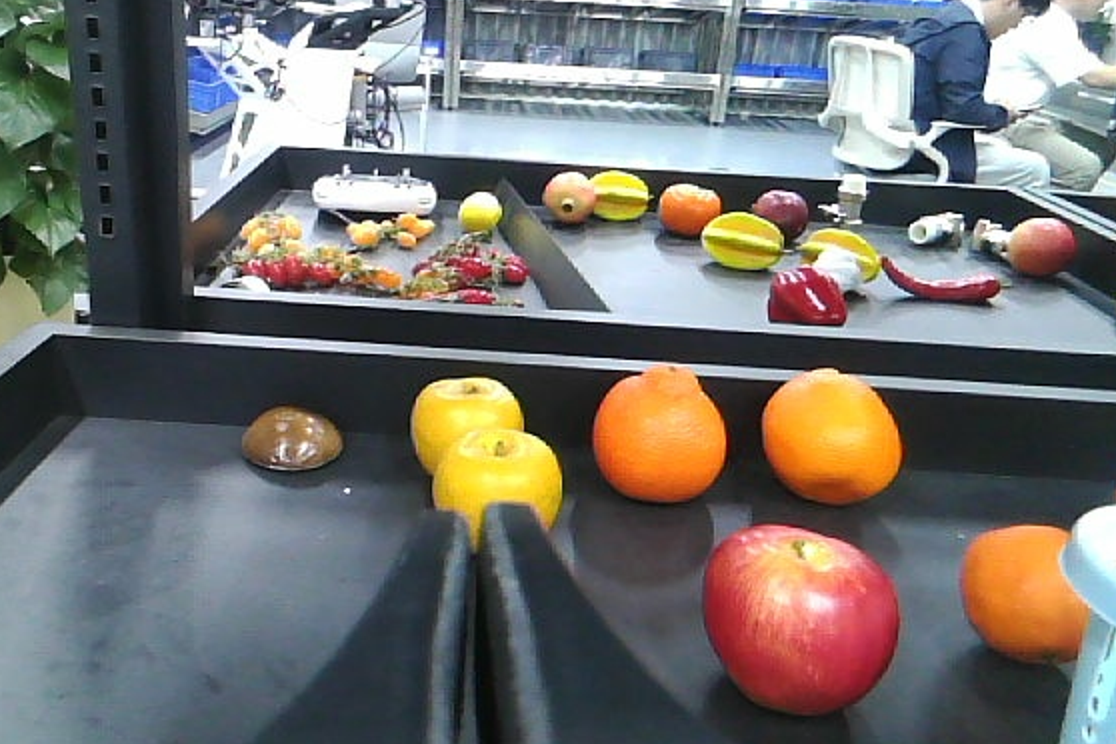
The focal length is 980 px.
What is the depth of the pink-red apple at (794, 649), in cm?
50.1
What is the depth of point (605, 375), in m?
0.777
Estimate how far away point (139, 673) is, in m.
0.502
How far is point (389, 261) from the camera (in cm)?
127.0
